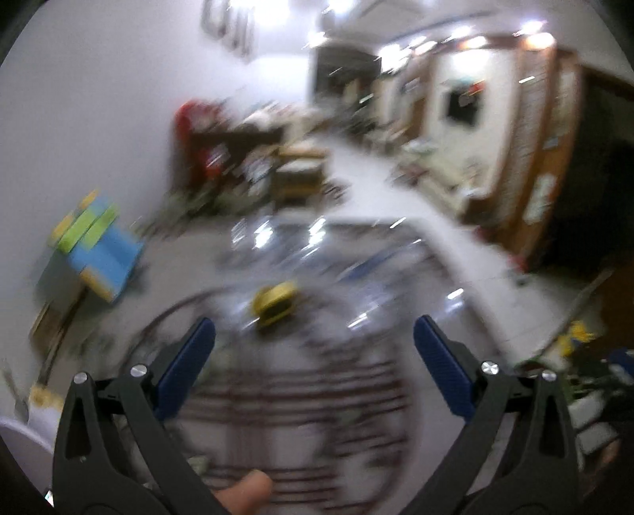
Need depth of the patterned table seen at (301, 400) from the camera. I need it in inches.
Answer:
The depth is 10.7 inches.
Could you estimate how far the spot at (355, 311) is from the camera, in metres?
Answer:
Around 0.406 metres.
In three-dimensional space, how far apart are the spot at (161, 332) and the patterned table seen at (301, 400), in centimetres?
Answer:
Roughly 25.0 centimetres in a straight line.
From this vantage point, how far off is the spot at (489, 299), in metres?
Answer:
Looks like 1.472 metres.
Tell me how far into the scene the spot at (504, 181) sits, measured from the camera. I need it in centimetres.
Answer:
195.5 centimetres or so.
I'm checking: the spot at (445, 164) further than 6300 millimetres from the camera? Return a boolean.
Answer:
False
